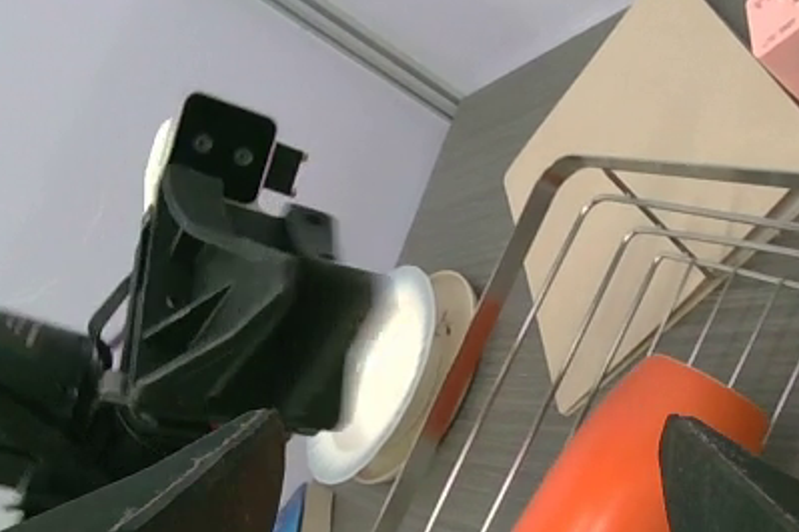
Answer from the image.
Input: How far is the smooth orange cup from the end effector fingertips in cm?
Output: About 17.9 cm
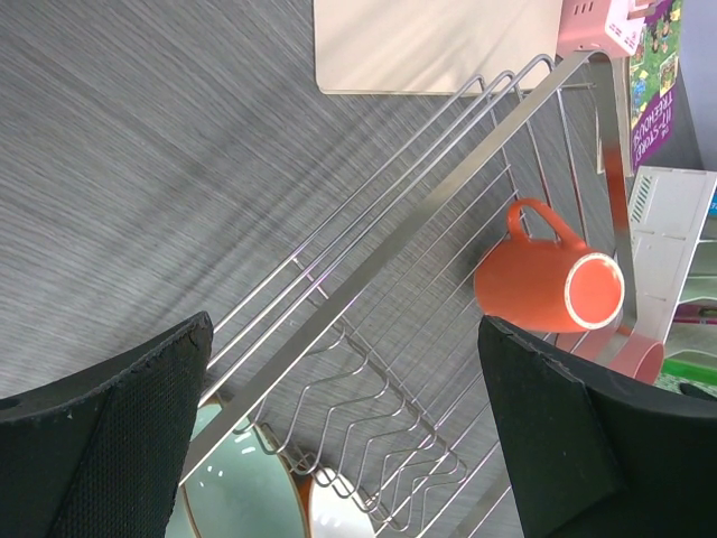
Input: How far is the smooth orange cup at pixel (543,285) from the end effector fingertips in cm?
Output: About 23.6 cm
